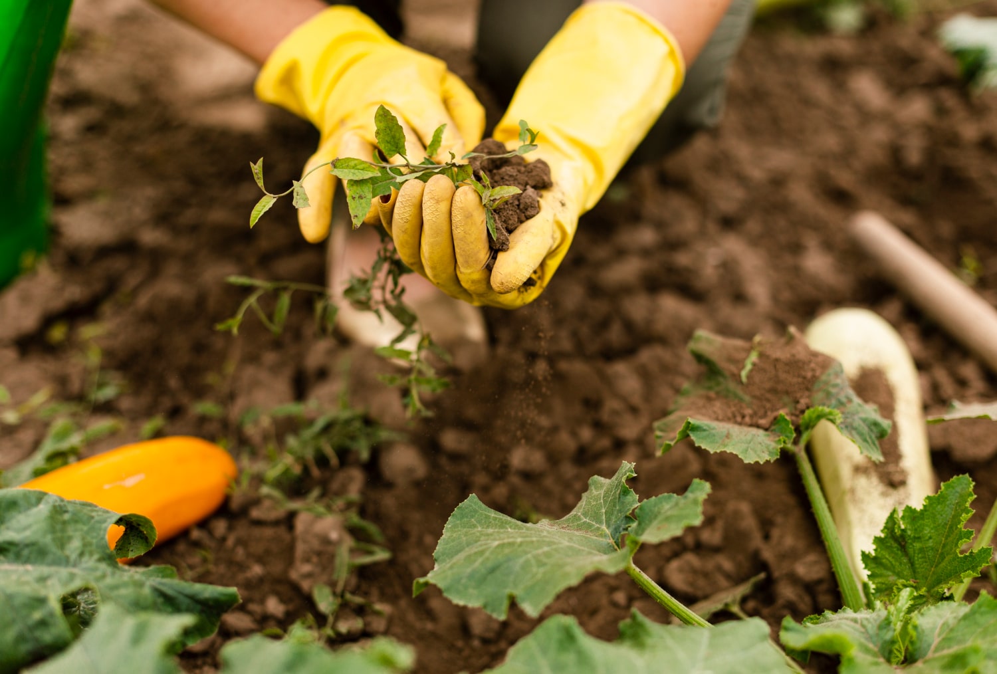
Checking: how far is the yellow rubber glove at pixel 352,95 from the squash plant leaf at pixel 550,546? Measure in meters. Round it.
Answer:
0.44 m.
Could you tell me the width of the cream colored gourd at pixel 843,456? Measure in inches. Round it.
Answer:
4 in.
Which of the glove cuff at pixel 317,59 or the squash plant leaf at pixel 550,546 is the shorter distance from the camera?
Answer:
The squash plant leaf.
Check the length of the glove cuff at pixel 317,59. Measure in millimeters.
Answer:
121 mm.
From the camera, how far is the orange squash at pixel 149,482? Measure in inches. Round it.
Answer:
33 in.
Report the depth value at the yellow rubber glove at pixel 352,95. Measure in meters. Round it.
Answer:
0.91 m.
